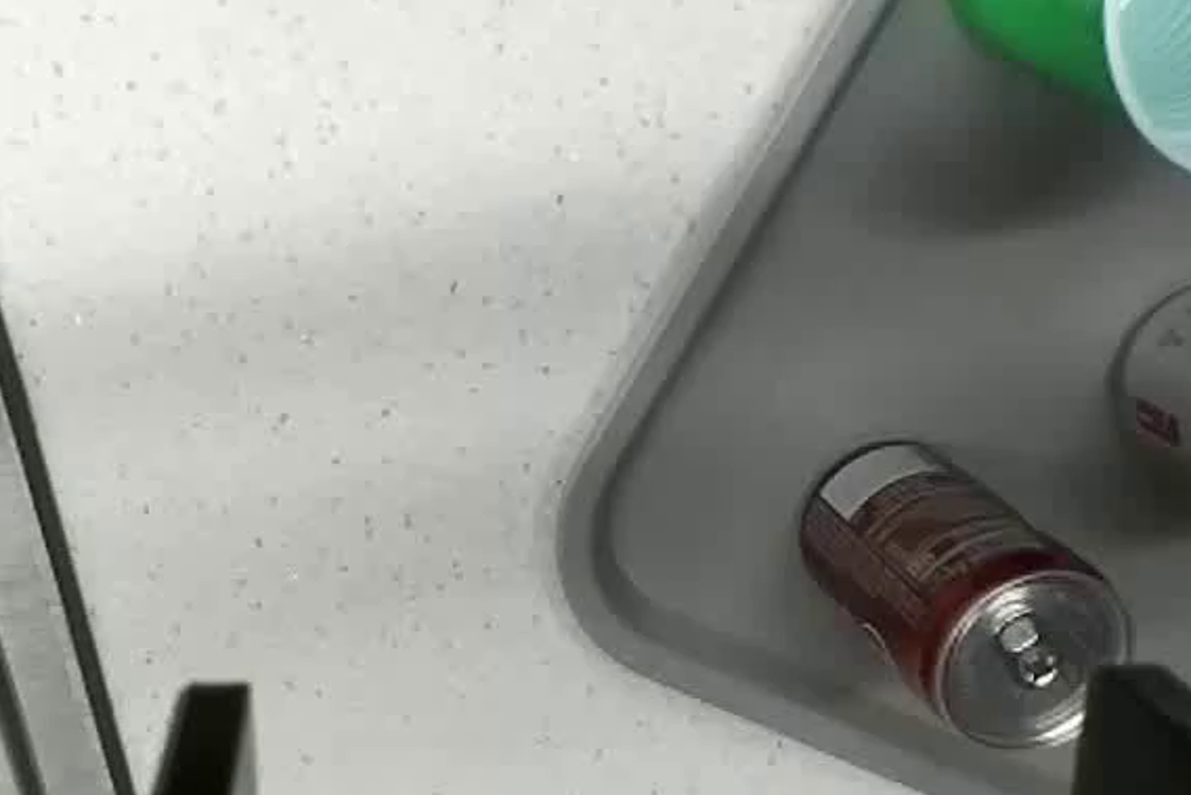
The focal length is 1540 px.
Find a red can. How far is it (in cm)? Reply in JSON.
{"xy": [994, 619], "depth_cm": 40.0}
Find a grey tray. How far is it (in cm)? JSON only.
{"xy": [965, 231], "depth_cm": 46.5}
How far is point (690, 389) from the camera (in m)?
0.477
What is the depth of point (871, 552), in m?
0.451
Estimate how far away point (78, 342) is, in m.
0.453
